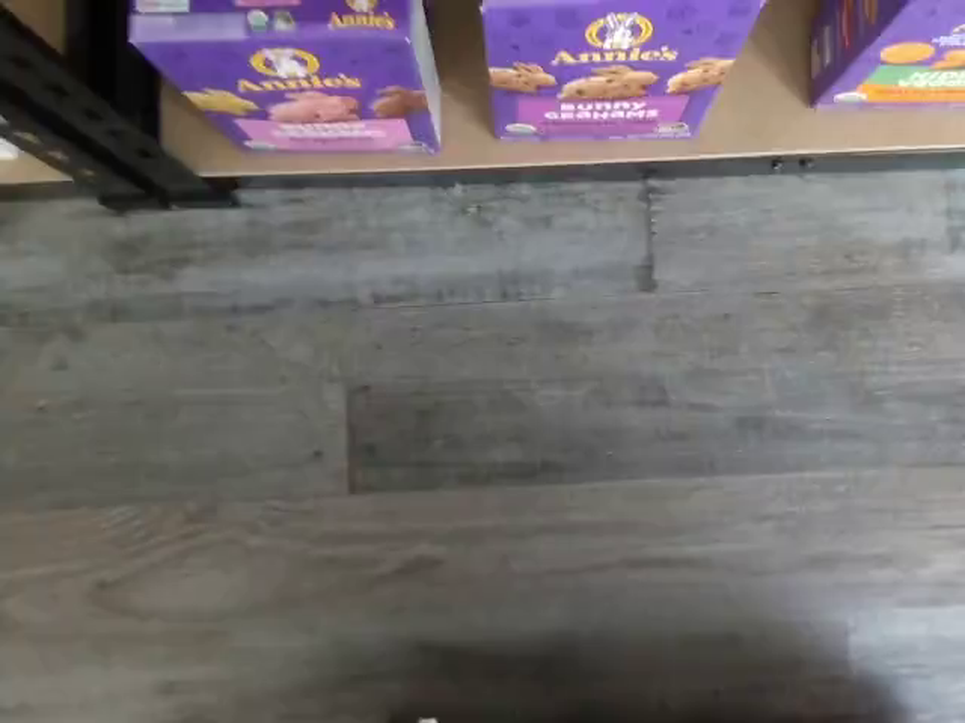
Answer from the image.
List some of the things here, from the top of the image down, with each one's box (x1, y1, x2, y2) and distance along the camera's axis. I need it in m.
1. purple snack box: [130, 0, 440, 152], 0.488 m
2. purple snack box: [482, 0, 764, 140], 0.514 m
3. purple snack box: [811, 0, 965, 108], 0.537 m
4. black metal shelf rack: [0, 0, 235, 211], 0.515 m

